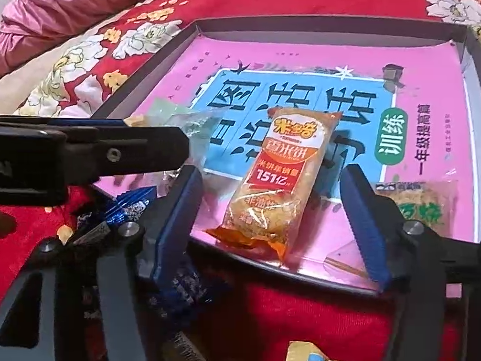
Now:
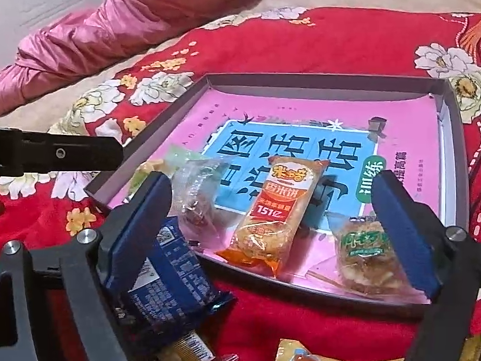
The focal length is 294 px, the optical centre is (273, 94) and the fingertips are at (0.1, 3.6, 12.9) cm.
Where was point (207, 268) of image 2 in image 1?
[195, 253]
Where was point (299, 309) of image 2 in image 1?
[313, 304]
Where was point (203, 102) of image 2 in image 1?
[192, 51]
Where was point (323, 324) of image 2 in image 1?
[344, 322]
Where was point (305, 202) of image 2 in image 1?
[316, 164]
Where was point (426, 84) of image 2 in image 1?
[445, 29]
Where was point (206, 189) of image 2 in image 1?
[192, 149]
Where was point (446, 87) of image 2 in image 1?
[469, 34]
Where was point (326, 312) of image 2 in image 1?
[348, 307]
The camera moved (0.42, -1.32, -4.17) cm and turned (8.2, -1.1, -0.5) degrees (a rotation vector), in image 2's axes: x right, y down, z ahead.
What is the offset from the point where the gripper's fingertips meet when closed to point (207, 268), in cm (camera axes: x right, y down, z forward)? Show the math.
Match in image 1: (195, 253)
Lens distortion: too large to triangulate
Estimated depth ≈ 16.2 cm
Right of the camera ≈ -4.3 cm
Down from the camera ≈ 11.1 cm
Offset = (right, down, depth) − fingertips = (-4.3, 11.1, 16.2) − (0.1, 3.6, 12.9) = (-4.4, 7.5, 3.3) cm
Is that point where the fingertips would close? no
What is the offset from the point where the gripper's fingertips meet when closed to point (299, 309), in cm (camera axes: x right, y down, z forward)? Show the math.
Match in image 1: (313, 304)
Lens distortion: too large to triangulate
Estimated depth ≈ 13.1 cm
Right of the camera ≈ 1.4 cm
Down from the camera ≈ 11.9 cm
Offset = (right, down, depth) − fingertips = (1.4, 11.9, 13.1) − (0.1, 3.6, 12.9) = (1.3, 8.3, 0.2) cm
Is that point where the fingertips would close? no
